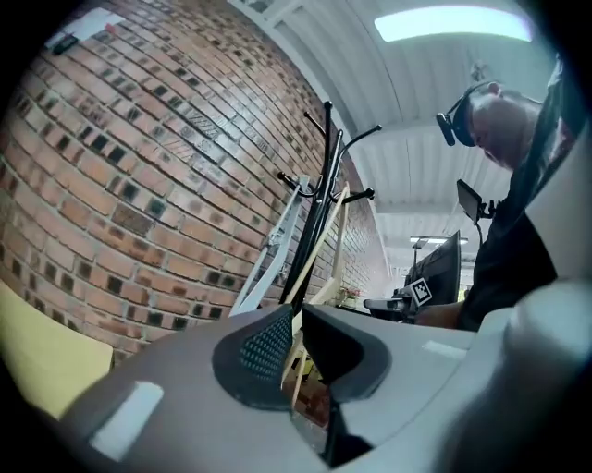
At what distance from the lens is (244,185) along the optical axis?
47.8 cm

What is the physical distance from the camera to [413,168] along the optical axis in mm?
1429

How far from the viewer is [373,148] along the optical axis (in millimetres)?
1452

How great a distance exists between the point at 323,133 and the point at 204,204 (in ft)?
1.546

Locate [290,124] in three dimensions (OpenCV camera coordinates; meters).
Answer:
(-0.019, -0.605, 0.625)

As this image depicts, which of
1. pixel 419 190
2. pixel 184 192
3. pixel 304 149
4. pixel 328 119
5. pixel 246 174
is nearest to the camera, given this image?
pixel 328 119

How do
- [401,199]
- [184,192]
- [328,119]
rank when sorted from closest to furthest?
[328,119], [184,192], [401,199]

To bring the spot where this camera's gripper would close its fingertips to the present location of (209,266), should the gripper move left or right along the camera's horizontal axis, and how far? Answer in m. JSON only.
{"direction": "left", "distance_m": 0.280}

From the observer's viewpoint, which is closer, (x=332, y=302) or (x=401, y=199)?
(x=332, y=302)

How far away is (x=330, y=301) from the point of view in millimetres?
1058

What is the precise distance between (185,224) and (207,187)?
133mm

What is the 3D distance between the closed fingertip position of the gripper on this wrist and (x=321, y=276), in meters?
0.847

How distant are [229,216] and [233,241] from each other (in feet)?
0.285

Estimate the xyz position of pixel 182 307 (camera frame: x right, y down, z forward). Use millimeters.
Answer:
(-342, 215, 334)

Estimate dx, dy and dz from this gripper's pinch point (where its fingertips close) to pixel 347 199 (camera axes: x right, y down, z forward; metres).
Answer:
(0.119, -0.146, 0.207)

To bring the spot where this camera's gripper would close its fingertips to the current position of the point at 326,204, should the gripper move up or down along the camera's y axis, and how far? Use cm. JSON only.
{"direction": "up", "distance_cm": 14.0}

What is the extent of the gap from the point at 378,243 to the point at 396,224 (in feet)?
2.380

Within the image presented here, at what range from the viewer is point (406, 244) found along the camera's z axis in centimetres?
321.7

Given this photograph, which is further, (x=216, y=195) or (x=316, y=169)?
(x=316, y=169)

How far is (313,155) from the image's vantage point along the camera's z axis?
780mm

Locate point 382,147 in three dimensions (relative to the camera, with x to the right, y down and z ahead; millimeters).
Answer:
(1087, -1117, 1384)

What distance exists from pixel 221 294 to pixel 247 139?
1.925 ft

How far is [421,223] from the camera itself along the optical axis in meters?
2.276

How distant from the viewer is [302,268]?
0.320 meters

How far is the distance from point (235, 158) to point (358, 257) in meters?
1.511

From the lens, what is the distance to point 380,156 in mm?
1509

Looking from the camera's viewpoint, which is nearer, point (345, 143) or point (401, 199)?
point (345, 143)
